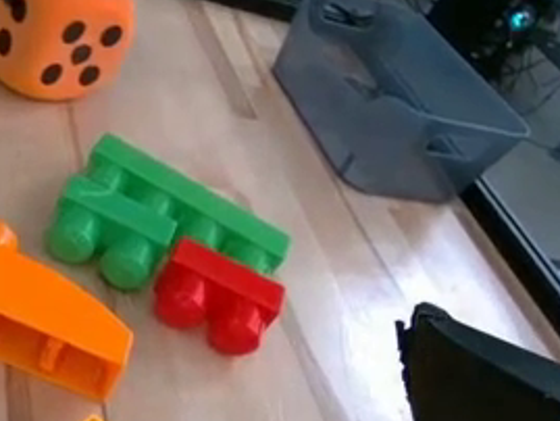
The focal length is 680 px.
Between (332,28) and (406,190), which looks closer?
(406,190)

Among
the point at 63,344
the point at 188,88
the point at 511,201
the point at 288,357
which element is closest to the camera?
the point at 63,344

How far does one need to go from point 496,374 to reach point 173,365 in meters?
0.27

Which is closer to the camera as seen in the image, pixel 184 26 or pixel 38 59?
pixel 38 59

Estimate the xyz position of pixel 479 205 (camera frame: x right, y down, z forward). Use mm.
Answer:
(161, -4, 613)

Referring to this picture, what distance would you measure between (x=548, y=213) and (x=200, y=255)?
290.1 cm

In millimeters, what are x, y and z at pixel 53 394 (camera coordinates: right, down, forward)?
(-101, 83, 288)

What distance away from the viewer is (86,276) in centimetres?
34.8

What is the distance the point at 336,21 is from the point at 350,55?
0.04 m

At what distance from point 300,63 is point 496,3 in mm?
3262

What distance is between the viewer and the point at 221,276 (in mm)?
354

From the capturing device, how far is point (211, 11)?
26.96 inches

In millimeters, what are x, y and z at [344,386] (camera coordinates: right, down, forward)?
(34, 97, 387)

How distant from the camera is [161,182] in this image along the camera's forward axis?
1.268 feet

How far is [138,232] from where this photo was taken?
1.143ft

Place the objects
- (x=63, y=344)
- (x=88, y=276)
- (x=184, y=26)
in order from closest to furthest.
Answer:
(x=63, y=344), (x=88, y=276), (x=184, y=26)

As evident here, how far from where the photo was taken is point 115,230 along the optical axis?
34.8cm

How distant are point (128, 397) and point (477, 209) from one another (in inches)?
15.47

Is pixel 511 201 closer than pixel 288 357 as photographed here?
No

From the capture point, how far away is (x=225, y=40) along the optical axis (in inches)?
25.44

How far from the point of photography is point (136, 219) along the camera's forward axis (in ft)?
1.16

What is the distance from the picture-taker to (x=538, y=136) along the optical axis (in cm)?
364.6

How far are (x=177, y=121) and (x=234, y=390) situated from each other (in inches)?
9.12
